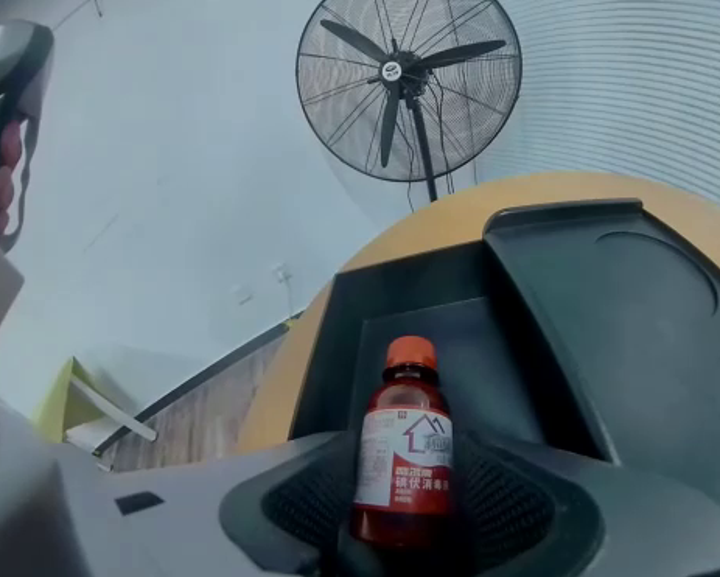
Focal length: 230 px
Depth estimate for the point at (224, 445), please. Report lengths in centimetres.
93.6
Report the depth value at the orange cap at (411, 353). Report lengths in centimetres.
10.0
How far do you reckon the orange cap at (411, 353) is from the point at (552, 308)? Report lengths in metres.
0.075
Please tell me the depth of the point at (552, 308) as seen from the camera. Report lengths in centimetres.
9.1
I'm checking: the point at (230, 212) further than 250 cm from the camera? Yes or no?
no
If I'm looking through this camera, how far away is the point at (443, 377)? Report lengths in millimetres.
145
